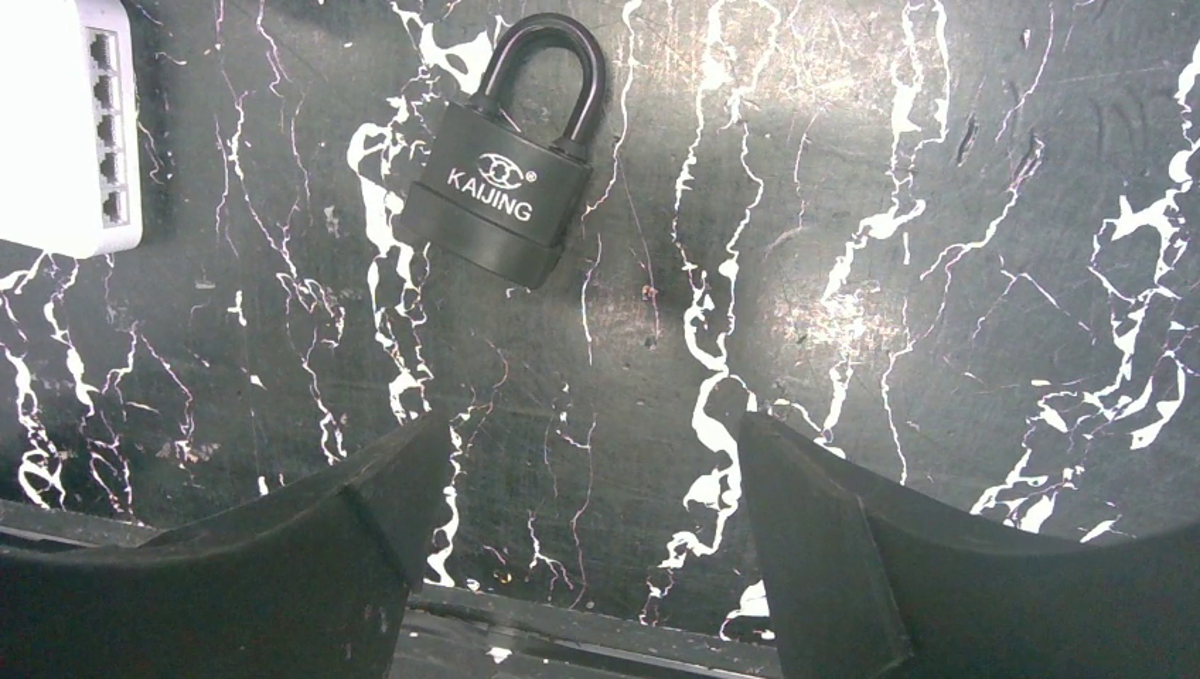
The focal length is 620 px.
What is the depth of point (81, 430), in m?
0.31
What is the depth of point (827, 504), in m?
0.09
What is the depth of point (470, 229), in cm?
21.4
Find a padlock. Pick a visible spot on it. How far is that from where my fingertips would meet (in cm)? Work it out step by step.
Where the fingertips would meet: at (568, 418), depth: about 14.9 cm
Padlock: at (497, 190), depth: about 21.1 cm
Forward = object depth - fingertip depth = 21.1 - 14.9 = 6.2 cm
Right of the fingertips: about -2.8 cm
Down from the fingertips: about -7.1 cm
Total distance = sqrt(forward^2 + right^2 + down^2) = sqrt(6.2^2 + (-2.8)^2 + (-7.1)^2) = 9.8 cm
